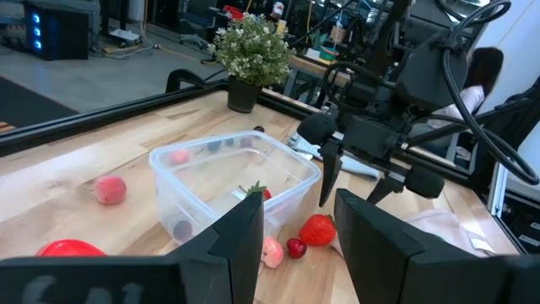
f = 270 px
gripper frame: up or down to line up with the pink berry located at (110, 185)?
down
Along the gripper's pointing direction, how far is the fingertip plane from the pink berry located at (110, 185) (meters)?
approximately 0.17 m
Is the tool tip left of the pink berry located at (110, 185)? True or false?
false
